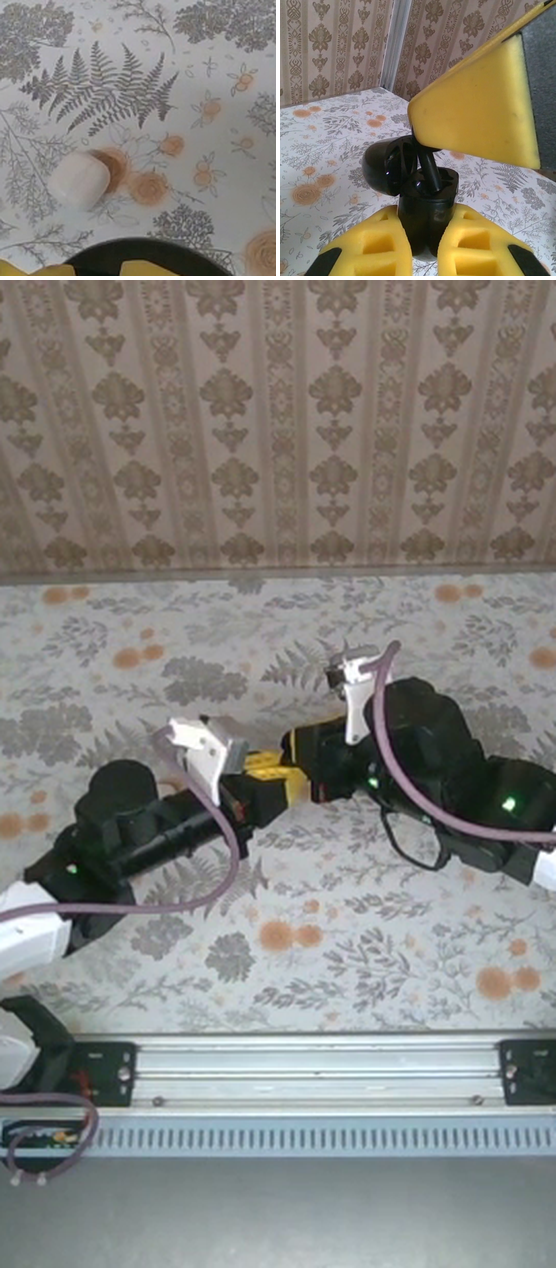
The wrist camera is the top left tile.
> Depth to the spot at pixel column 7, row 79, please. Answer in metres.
~0.53 metres.
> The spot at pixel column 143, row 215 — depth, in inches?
~16 inches.
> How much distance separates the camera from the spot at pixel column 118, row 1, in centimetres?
~53 centimetres.
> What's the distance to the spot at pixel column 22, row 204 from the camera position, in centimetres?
~45 centimetres.
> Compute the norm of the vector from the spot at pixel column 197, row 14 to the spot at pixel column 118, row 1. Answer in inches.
~3 inches.
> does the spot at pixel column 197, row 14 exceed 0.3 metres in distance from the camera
Yes.
